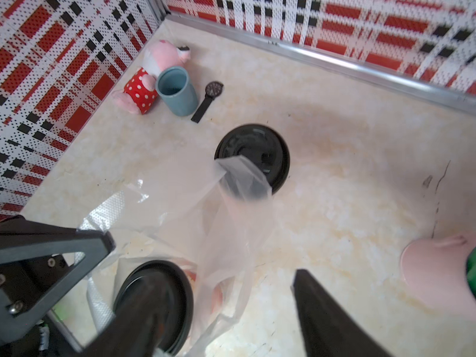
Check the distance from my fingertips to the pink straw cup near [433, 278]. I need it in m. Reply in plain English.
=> Close to 0.315m.
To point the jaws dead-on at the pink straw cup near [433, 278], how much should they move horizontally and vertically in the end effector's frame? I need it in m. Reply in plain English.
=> Move the gripper 0.261m right and 0.135m down.
